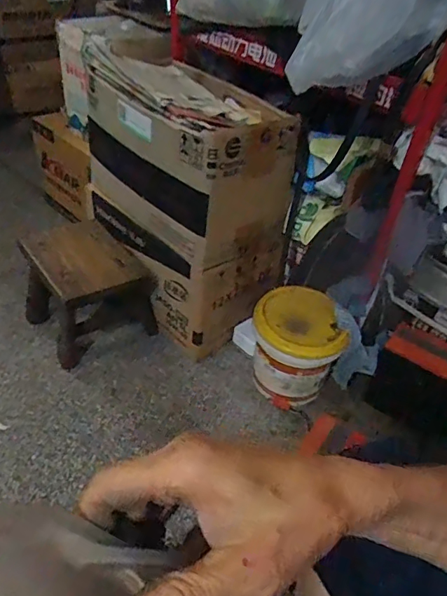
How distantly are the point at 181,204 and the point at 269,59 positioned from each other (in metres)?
0.319

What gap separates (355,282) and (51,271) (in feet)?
1.950

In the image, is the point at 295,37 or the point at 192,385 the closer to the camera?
the point at 295,37

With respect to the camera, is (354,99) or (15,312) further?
(15,312)

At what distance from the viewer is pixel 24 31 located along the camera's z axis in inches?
80.33

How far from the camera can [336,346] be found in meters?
0.872

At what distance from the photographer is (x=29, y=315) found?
3.553ft

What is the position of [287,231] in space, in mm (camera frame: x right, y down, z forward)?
(129, -133, 964)

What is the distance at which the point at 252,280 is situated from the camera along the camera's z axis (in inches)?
39.77

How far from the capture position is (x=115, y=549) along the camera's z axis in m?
0.209

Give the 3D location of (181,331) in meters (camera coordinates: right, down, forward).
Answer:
(-0.089, 0.070, 1.001)

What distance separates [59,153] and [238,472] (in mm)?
1297

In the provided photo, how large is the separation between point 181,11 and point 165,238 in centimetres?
50.6

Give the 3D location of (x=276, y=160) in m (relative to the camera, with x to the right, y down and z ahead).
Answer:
(0.093, -0.241, 0.844)

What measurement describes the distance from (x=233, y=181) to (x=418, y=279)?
38.7 cm

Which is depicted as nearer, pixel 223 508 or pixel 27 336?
pixel 223 508

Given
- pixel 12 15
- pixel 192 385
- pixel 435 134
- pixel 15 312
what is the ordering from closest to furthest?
pixel 435 134
pixel 192 385
pixel 15 312
pixel 12 15

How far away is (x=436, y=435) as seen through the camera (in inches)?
35.93

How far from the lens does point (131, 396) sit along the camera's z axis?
0.941 m

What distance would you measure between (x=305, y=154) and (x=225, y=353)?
44.0cm

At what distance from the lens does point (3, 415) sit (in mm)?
877

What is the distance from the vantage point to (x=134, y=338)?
1.058 metres

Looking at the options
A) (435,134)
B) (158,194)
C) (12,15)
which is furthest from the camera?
(12,15)
